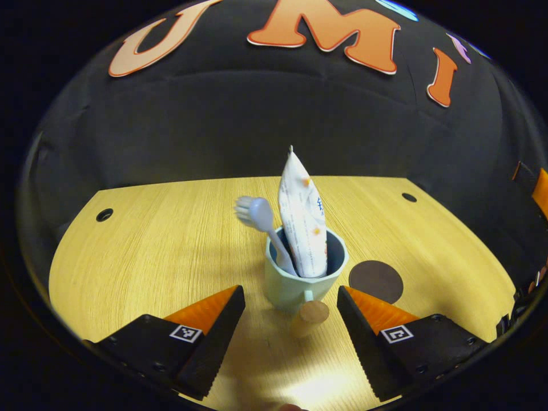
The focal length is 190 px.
**Question:** Say how far the desk located at x=162, y=250 is from the cup located at x=286, y=287. Use a full sentence.
**Answer:** The Euclidean distance from the desk located at x=162, y=250 to the cup located at x=286, y=287 measures 24.4 cm.

**Question:** What's the z-distance of the surface at x=251, y=152 from the camera? Use a full sentence.
**Answer:** The camera is separated from the surface at x=251, y=152 by 44.9 cm.

**Question:** Camera-to-cup located at x=286, y=287 range? Use a full sentence.
**Answer:** The camera sees the cup located at x=286, y=287 at a depth of 16.0 cm.

